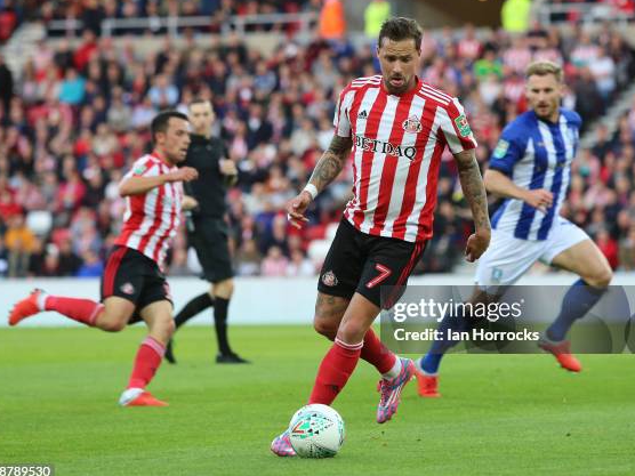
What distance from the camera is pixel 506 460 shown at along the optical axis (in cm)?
1503

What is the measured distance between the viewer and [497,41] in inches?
2126

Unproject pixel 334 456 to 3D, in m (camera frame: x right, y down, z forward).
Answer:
(0.09, 1.16, 15.45)

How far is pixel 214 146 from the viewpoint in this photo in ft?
96.2

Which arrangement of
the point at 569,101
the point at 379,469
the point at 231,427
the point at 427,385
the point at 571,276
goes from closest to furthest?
the point at 379,469 < the point at 231,427 < the point at 427,385 < the point at 571,276 < the point at 569,101

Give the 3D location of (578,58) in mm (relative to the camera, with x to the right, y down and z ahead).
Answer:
(4669, -3208, 51810)

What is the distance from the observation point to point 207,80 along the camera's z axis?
190ft

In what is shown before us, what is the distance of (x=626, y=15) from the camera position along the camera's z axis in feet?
184

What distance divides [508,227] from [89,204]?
31.0 m

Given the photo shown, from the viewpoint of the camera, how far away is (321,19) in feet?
198

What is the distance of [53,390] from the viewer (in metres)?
24.2

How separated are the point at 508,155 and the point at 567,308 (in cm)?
160

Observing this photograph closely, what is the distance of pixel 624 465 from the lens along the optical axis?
14.6 m

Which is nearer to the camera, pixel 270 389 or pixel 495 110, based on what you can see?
pixel 270 389

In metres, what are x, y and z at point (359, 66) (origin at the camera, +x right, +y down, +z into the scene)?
(0.79, -3.27, 55.22)

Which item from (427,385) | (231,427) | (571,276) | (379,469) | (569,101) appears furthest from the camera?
(569,101)

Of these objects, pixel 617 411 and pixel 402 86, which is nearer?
pixel 402 86

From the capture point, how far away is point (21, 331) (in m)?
43.5

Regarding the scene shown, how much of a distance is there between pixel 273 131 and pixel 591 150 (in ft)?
25.9

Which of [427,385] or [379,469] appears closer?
[379,469]

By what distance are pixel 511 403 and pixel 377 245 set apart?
476 centimetres

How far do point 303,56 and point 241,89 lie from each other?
5.52ft

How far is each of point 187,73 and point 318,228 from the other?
10.5 m
